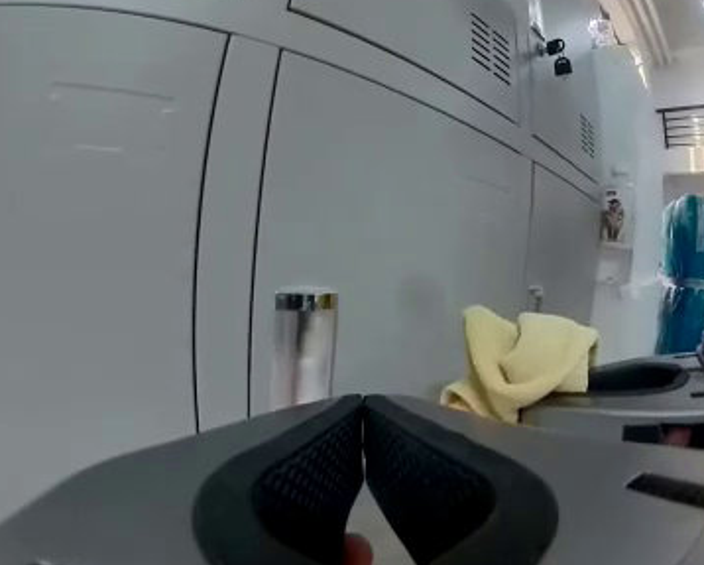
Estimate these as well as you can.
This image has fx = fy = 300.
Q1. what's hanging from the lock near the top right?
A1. a set of keys

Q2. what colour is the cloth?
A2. the cloth is pale yellow.

Q3. The surface at <166, 371> or the lockers located at <120, 205>: which one is nearer the camera? Answer in a sentence.
A3. Of the surface at <166, 371> and the lockers located at <120, 205>, the shallower in depth is the lockers located at <120, 205>.

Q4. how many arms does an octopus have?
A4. an octopus has eight arms.

Q5. What's the depth to the surface at <244, 136> (mm)? Answer in a sentence.
A5. The camera's distance to the surface at <244, 136> comes out to 140 millimetres.

Q6. distance from the surface at <244, 136> to the lockers located at <120, 205> (mm)? Answer in a sentence.
A6. The real-world distance between the surface at <244, 136> and the lockers located at <120, 205> is approximately 71 millimetres.

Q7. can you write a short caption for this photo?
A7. a gripper's view of a room with metal cabinets along the wall.

